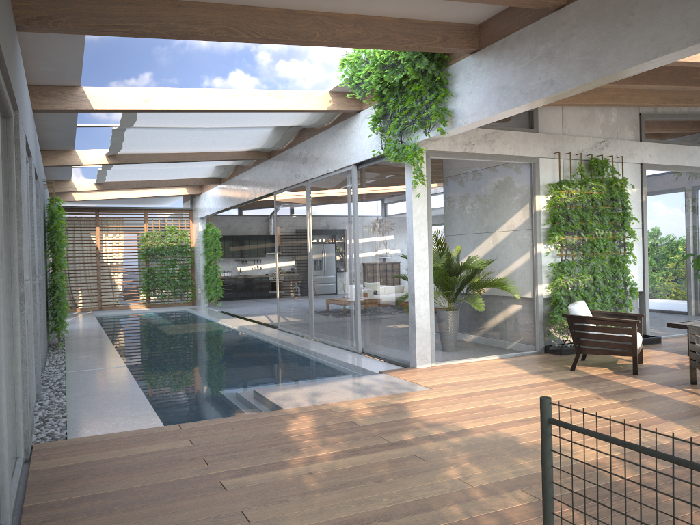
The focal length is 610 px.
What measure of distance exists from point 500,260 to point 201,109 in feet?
14.1

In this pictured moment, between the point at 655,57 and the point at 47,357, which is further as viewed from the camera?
the point at 47,357

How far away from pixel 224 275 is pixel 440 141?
49.9ft

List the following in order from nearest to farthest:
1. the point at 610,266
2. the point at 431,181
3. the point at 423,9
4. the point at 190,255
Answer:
the point at 423,9, the point at 431,181, the point at 610,266, the point at 190,255

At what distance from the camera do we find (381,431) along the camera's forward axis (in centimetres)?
471

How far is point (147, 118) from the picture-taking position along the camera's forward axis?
27.0ft

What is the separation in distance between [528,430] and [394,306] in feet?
11.4

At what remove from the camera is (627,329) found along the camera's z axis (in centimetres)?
664

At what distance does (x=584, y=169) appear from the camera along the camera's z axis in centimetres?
858

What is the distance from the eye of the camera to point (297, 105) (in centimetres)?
806

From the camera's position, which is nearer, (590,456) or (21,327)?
(590,456)

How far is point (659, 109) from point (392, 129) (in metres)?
4.69

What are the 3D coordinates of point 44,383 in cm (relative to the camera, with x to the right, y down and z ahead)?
(-357, 142, 707)

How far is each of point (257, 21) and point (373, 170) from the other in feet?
11.6

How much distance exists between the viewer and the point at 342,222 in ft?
30.1

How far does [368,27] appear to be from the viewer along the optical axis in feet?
18.3

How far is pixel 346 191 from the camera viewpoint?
9031 millimetres

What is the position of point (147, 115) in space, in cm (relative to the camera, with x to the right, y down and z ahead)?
(-270, -197, 811)

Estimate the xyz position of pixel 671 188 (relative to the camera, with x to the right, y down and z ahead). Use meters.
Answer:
(4.98, -1.15, 9.39)

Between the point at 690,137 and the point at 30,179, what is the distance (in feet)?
30.7

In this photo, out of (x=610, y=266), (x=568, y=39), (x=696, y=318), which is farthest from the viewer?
(x=696, y=318)

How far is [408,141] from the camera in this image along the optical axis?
24.1ft

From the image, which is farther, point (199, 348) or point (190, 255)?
point (190, 255)
